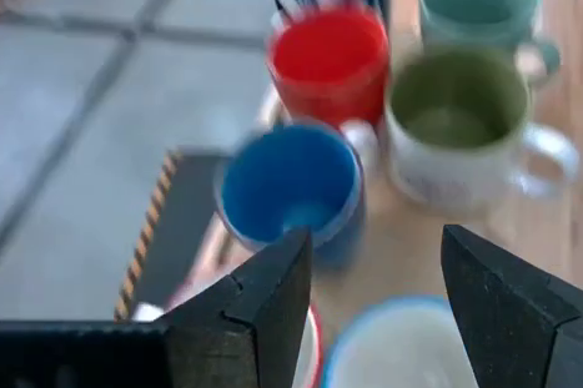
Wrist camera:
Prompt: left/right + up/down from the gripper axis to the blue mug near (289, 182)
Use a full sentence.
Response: The sideways and vertical offset from the gripper's axis to the blue mug near (289, 182) is 5.2 cm left and 5.0 cm down.

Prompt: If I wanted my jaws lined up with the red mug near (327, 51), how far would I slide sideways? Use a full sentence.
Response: Seen from the wrist camera, the red mug near (327, 51) is offset from the fingertips by 2.5 cm left.

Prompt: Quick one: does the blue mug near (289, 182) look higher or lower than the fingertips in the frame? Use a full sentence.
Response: The blue mug near (289, 182) is higher in the frame.

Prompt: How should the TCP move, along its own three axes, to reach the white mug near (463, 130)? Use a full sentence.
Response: In the end effector's own frame, reaching the white mug near (463, 130) takes a move of 8.1 cm right, 2.1 cm down and 21.1 cm forward.

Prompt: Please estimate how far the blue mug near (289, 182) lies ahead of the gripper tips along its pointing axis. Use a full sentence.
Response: In the pointing direction, the distance still to close between the jaws and the blue mug near (289, 182) is 17.2 cm.

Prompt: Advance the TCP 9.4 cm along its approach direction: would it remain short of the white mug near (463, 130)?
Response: yes

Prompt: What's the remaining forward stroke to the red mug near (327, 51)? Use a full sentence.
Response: In the gripper's forward direction, the gap from the tips to the red mug near (327, 51) measures 23.1 cm.

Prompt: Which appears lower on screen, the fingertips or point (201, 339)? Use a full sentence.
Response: In the image, point (201, 339) appears lower than the fingertips.

